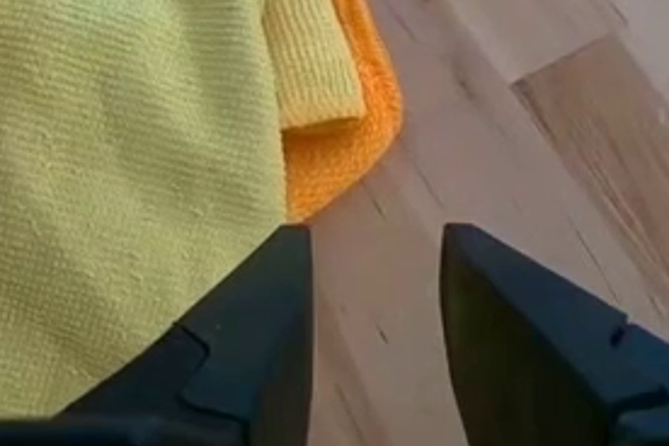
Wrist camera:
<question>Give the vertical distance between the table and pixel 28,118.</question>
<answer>5.3 cm</answer>
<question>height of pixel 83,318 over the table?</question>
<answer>3.7 cm</answer>
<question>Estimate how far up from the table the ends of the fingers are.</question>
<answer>10.1 cm</answer>
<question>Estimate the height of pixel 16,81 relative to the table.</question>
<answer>5.6 cm</answer>
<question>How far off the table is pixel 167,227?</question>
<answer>4.0 cm</answer>
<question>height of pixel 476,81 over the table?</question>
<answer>0.0 cm</answer>
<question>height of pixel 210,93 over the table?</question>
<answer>4.7 cm</answer>
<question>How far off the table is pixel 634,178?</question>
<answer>0.0 cm</answer>
